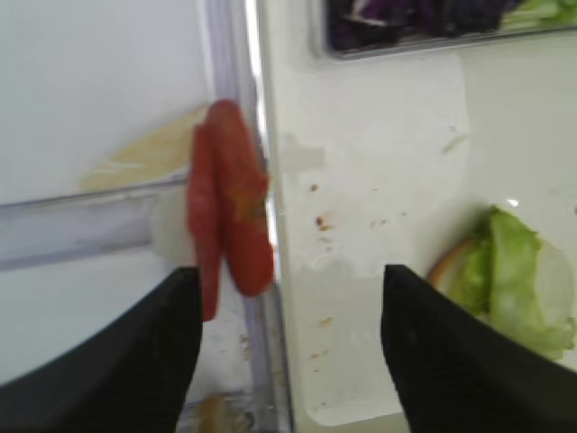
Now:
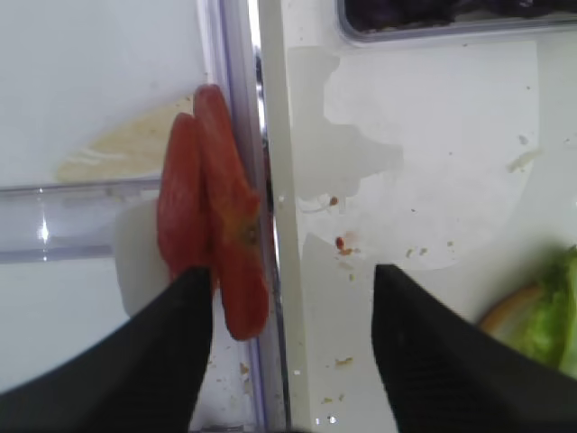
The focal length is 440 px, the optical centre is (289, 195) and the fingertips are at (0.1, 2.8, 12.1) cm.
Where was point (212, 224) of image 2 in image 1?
[224, 209]
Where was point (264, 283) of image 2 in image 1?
[270, 247]
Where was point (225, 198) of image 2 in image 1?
[240, 184]
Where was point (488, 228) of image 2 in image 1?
[431, 199]
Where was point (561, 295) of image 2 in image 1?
[487, 242]
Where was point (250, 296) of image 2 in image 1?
[261, 256]
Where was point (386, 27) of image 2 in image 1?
[351, 49]
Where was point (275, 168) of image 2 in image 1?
[271, 163]
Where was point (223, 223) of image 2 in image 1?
[235, 205]
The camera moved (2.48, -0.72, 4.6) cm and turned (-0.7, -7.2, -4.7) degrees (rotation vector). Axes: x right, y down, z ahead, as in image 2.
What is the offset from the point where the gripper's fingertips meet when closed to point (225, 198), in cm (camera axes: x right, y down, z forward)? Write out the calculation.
Same point in image 1: (240, 184)
Lens distortion: small
Corrected for the turn = (240, 184) rotated by (0.7, 7.2, 4.7) degrees = (297, 177)
Disparity in x = 297 - 225 = 72 px
Pixels from centre = 297 - 289 = 8 px
Depth = (focal length * move right - pixels from centre * move ahead) / disparity = (440 * 2.48 - 8 * 4.6) / 72 = (1091.2 - 36.8) / 72 = 1054.4 / 72 = 14.6 cm
Right of the camera = (x - centre x) * depth / focal length = (225 - 289) * 14.6 / 440 = -2.1 cm
Down from the camera = (y - centre y) * depth / focal length = (198 - 195) * 14.6 / 440 = 0.1 cm
From the fingertips = (right, down, depth) - fingertips = (-2.1, 0.1, 14.6) - (0.1, 2.8, 12.1) = (-2.2, -2.7, 2.5) cm
Would the fingertips close on that exact spot? no
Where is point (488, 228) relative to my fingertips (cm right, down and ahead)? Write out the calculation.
Same point in image 1: (431, 199)
Lens distortion: small
Corrected for the turn = (431, 199) rotated by (0.7, 7.2, 4.7) degrees = (494, 208)
Disparity in y = 208 - 228 = -20 px
Pixels from centre = 208 - 195 = 13 px
Depth = (focal length * move down - pixels from centre * move ahead) / disparity = (440 * (-0.72) - 13 * 4.6) / (-20) = (-316.8 - 59.8) / (-20) = -376.6 / (-20) = 18.8 cm
Right of the camera = (x - centre x) * depth / focal length = (488 - 289) * 18.8 / 440 = 8.5 cm
Down from the camera = (y - centre y) * depth / focal length = (228 - 195) * 18.8 / 440 = 1.4 cm
From the fingertips = (right, down, depth) - fingertips = (8.5, 1.4, 18.8) - (0.1, 2.8, 12.1) = (8.4, -1.4, 6.7) cm
Would the fingertips close on that exact spot? no
